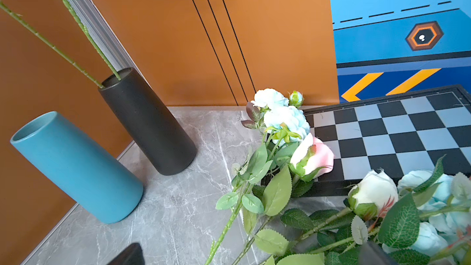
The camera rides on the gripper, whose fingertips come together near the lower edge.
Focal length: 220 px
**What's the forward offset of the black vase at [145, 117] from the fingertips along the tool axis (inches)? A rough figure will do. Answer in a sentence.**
The black vase at [145, 117] lies ahead of the gripper tips, along the gripper axis, by 12 in.

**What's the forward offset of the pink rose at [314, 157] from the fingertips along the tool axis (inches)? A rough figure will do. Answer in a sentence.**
The pink rose at [314, 157] lies ahead of the gripper tips, along the gripper axis, by 7 in.

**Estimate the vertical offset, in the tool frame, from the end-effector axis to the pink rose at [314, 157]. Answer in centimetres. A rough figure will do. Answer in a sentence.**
For the arm to point straight at the pink rose at [314, 157], its up/down shift in the gripper's own frame is 8 cm down.

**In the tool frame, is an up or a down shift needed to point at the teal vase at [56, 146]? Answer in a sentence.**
For pointing at the teal vase at [56, 146], the required vertical shift in the gripper's frame is down.

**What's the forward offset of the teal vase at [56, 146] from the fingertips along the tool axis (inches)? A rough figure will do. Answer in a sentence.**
The teal vase at [56, 146] lies ahead of the gripper tips, along the gripper axis, by 9 in.

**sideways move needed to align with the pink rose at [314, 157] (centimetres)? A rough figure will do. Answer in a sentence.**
The TCP must translate sideways to align with the pink rose at [314, 157], by 8 cm right.

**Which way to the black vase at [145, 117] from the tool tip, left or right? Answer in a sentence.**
The lateral correction needed for the black vase at [145, 117] is to the left.

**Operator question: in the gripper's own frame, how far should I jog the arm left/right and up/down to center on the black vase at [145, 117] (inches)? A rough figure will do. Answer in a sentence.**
Aligning the claw with the black vase at [145, 117] in the gripper's frame takes 8 in left and 3 in down.

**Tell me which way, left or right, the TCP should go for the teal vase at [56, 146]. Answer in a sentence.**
To bring the tool in line with the teal vase at [56, 146], nudge it left.

